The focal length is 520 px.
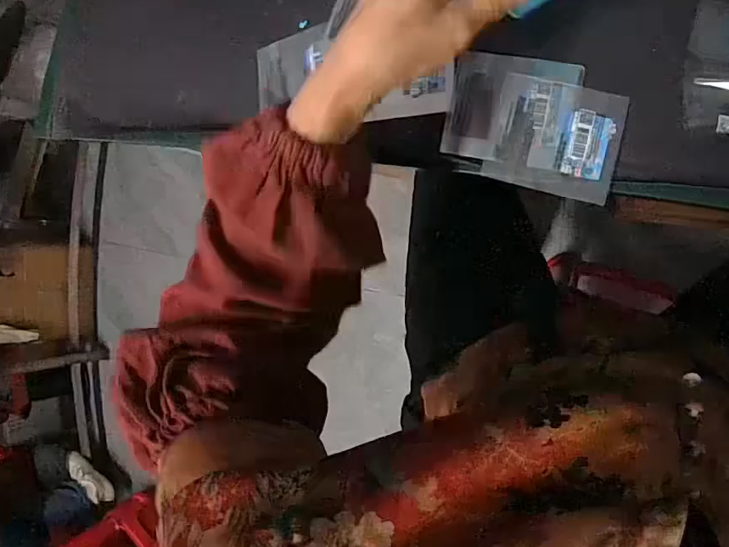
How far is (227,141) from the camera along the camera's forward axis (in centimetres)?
26.0

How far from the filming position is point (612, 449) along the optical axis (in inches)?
8.48

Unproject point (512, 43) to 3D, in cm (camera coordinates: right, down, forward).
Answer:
(9.4, -15.4, 31.4)

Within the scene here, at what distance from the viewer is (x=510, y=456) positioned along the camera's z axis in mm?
217

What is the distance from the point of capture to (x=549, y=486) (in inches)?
8.30

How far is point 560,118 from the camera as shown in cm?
30.1

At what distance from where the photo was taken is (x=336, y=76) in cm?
23.2

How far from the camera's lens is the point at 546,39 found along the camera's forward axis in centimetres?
30.4

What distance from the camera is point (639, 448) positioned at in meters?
0.212

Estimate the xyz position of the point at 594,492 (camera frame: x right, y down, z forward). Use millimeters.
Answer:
(97, 101, 202)

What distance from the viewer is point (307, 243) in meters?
0.267

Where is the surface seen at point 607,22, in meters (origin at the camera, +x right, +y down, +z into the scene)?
(0.152, -0.165, 0.285)
